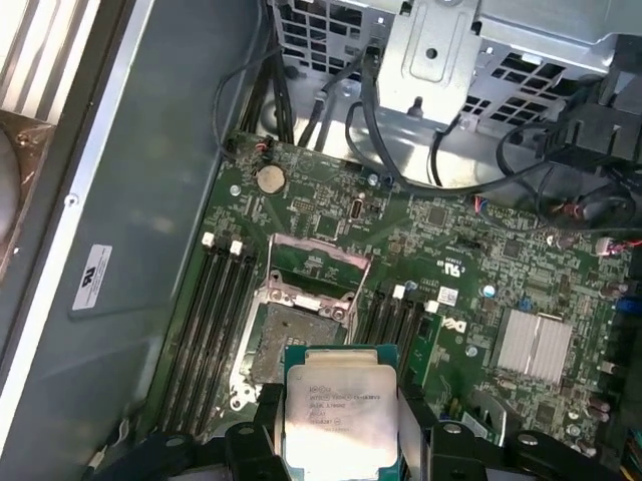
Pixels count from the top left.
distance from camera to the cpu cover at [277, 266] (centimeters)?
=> 28.7 cm.
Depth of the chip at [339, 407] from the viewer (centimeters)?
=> 15.3 cm.
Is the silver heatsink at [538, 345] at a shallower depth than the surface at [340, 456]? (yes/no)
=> No.
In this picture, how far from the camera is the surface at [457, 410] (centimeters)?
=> 26.0 cm.
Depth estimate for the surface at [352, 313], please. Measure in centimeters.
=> 27.9 cm.
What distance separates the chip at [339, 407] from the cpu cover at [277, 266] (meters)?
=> 0.147 m.
